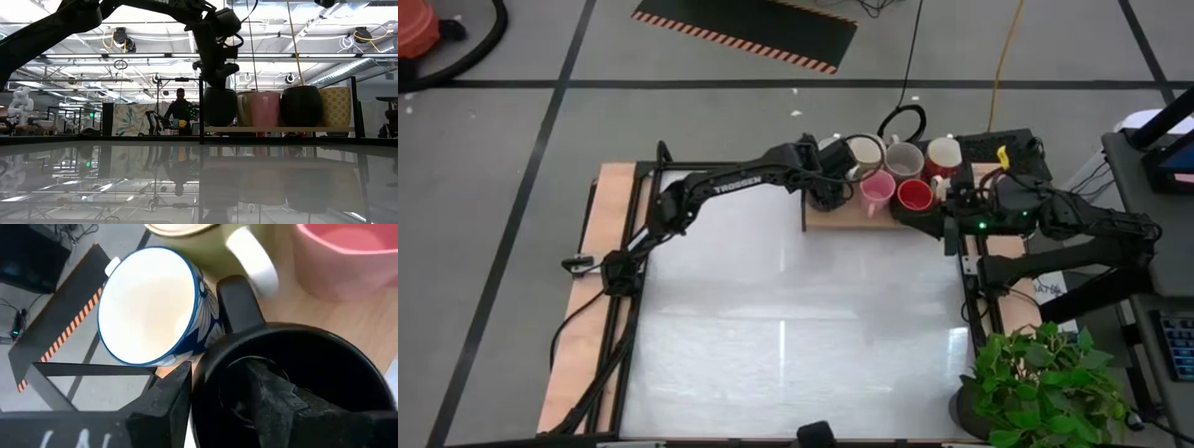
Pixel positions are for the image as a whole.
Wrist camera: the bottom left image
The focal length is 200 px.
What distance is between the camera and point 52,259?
1.81 meters

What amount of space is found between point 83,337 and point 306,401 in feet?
6.06

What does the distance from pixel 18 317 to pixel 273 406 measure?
269.8 centimetres

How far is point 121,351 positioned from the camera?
0.13 metres

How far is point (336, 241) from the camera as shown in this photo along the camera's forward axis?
184 millimetres

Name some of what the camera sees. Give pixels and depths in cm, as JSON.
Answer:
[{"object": "black mug", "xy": [292, 354], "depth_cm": 12.2}]

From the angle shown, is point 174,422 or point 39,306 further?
point 39,306

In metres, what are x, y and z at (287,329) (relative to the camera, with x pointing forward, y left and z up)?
(0.098, -0.042, 0.004)

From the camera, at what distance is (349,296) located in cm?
16.1

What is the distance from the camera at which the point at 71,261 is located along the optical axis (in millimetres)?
1866

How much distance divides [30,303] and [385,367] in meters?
2.68

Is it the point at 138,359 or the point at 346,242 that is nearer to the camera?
the point at 138,359

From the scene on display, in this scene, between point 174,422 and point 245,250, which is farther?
point 245,250

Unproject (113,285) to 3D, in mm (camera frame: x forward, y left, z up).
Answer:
(142, 62, 37)

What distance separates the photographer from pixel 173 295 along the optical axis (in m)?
0.12

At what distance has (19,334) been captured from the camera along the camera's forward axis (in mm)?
2006

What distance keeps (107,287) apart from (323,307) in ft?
0.59

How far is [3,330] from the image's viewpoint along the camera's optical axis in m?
2.05
